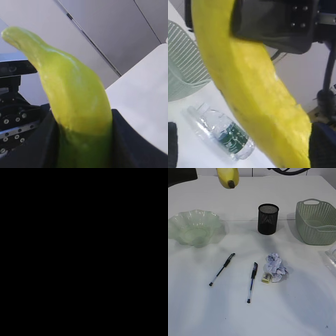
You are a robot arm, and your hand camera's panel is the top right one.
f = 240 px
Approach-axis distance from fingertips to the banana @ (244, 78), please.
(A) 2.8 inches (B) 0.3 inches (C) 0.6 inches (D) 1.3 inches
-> A
